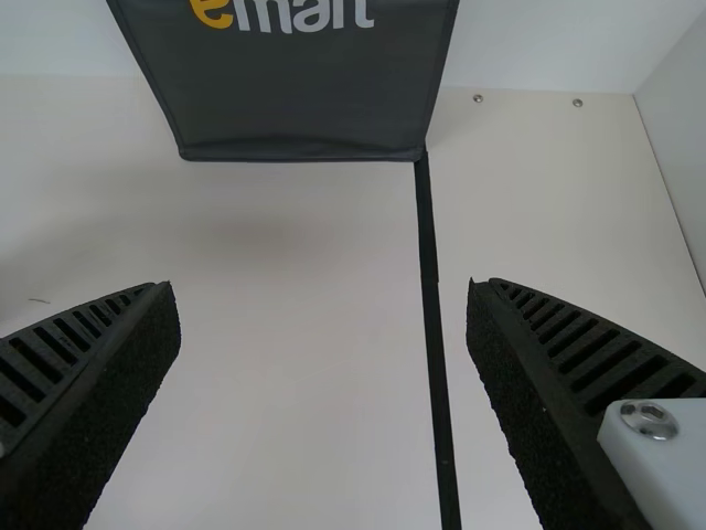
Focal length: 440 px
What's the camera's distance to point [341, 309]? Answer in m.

0.453 metres

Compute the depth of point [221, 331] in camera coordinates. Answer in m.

0.438 metres

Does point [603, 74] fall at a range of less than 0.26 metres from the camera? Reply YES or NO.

NO

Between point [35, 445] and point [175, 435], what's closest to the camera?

Point [35, 445]

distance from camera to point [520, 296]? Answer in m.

0.102 metres

